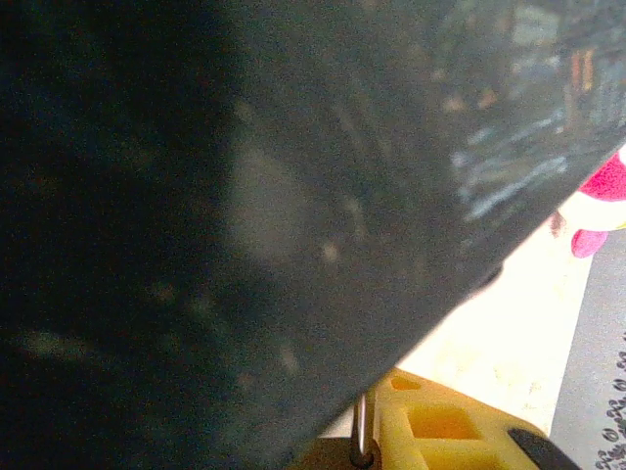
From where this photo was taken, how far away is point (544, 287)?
Around 33.8cm
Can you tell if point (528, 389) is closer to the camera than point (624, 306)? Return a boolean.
True
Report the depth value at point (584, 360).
Around 48.5cm
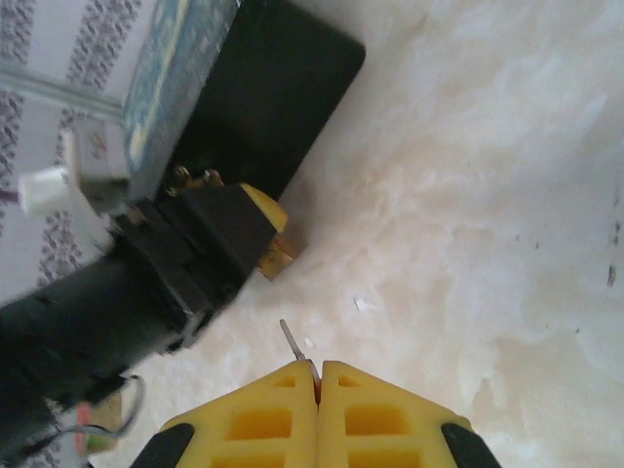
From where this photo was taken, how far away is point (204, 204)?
Around 20.1cm
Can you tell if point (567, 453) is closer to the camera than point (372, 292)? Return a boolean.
True
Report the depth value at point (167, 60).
Around 26.3cm
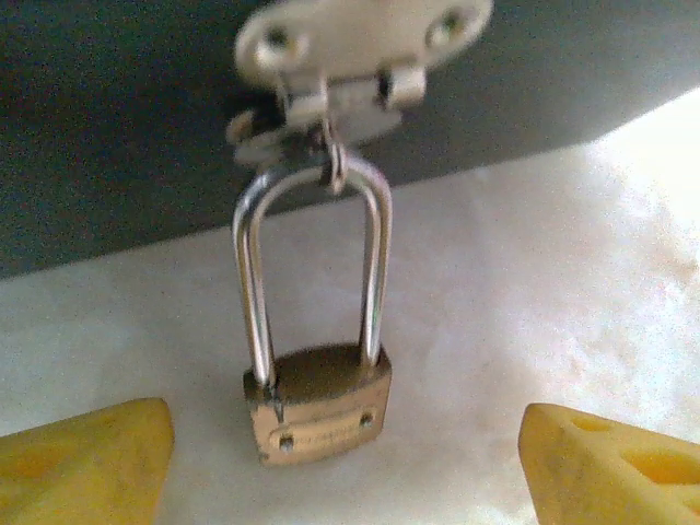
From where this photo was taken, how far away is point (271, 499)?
Around 10.2cm
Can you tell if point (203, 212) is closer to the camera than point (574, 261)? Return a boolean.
True
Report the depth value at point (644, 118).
Around 14.9cm
